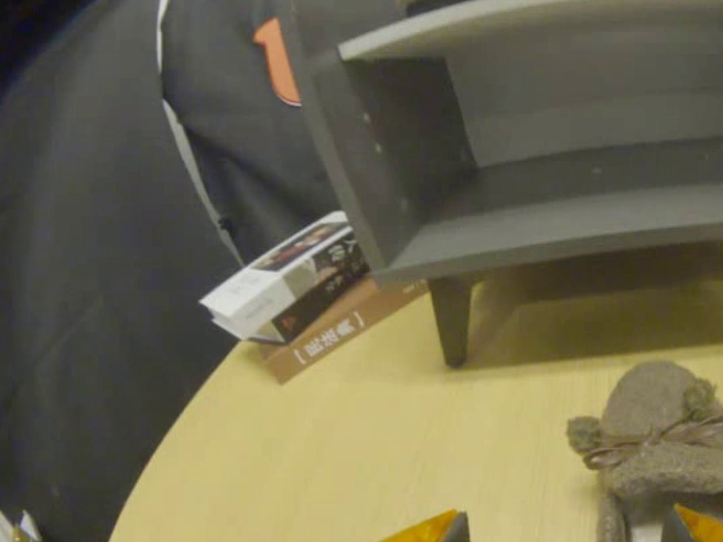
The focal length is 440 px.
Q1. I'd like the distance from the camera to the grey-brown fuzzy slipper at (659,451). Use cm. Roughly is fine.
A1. 14

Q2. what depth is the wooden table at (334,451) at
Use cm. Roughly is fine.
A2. 34

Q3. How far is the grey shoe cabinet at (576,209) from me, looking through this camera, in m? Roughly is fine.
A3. 0.29

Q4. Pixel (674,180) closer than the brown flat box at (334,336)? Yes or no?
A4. Yes.

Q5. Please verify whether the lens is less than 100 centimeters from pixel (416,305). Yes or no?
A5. Yes.

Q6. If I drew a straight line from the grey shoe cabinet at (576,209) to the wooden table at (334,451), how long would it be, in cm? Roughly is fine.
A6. 29

